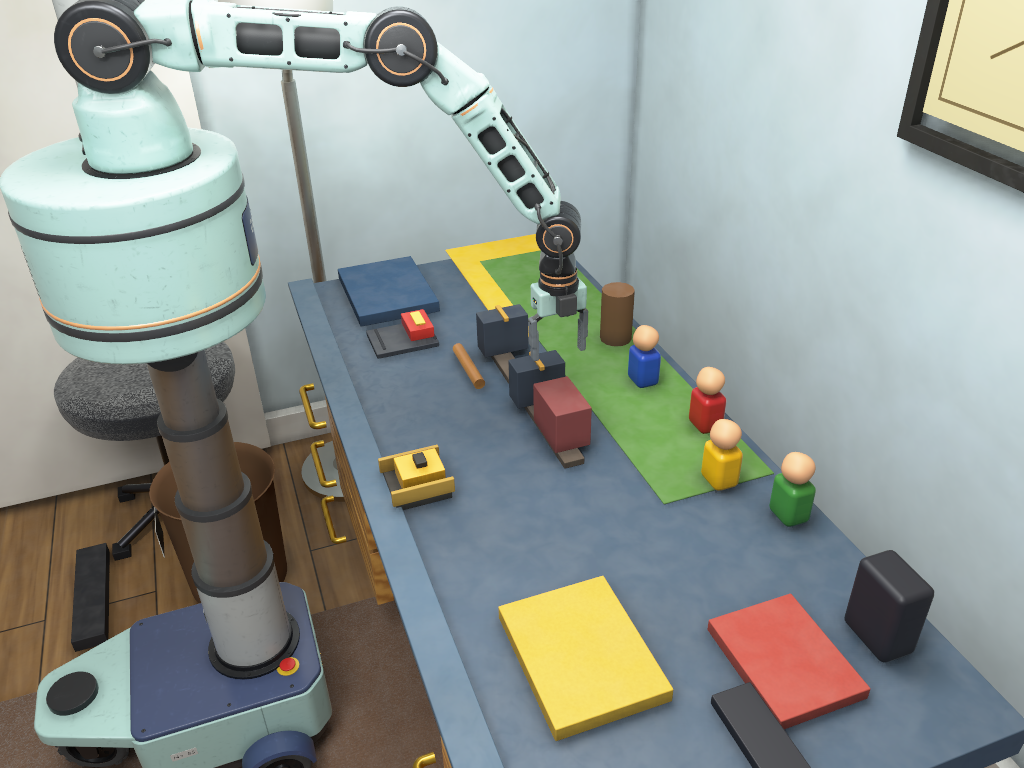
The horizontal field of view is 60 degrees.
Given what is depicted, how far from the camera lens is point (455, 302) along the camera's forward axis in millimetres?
2113

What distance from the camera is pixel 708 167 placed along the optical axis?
8.057 feet

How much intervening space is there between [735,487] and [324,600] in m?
1.284

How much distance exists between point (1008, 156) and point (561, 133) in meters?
1.458

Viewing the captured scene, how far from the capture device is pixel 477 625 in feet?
4.264

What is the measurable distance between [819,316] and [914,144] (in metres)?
0.504

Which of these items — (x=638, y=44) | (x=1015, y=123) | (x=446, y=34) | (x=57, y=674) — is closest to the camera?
(x=1015, y=123)

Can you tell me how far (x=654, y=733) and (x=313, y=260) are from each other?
1639 millimetres

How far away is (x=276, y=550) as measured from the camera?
2.355 metres

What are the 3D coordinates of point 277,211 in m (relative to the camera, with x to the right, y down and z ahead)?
(-0.681, -0.501, 2.566)

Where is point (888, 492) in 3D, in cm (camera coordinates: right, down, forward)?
(86.2, 24.9, 202.5)

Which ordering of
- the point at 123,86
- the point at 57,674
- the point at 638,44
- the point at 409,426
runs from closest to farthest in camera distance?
the point at 123,86 → the point at 409,426 → the point at 57,674 → the point at 638,44

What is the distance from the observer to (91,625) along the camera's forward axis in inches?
89.23

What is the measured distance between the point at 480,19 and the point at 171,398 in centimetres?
150.0

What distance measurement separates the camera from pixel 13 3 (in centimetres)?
202.5

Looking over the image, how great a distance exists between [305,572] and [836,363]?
1506 mm

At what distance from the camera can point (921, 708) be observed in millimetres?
1169

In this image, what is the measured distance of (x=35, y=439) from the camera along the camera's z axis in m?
2.601

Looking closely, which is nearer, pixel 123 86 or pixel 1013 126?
pixel 123 86

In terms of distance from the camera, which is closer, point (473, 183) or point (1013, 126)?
point (1013, 126)

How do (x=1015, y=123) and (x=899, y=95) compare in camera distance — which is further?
(x=899, y=95)

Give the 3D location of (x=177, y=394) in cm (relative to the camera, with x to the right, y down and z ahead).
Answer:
(-57.8, 1.8, 152.7)

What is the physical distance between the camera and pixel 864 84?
182.4 centimetres
